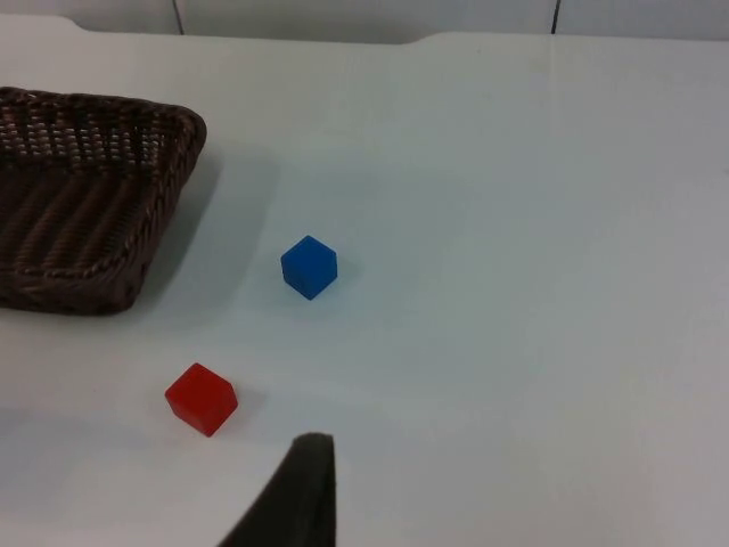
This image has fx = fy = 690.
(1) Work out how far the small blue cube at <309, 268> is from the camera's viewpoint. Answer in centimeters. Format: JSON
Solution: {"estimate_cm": 49}
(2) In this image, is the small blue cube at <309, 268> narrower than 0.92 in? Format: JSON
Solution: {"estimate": false}
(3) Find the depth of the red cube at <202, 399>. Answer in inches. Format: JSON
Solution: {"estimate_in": 17}
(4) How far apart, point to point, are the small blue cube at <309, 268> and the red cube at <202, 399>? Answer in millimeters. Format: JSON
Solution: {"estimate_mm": 122}
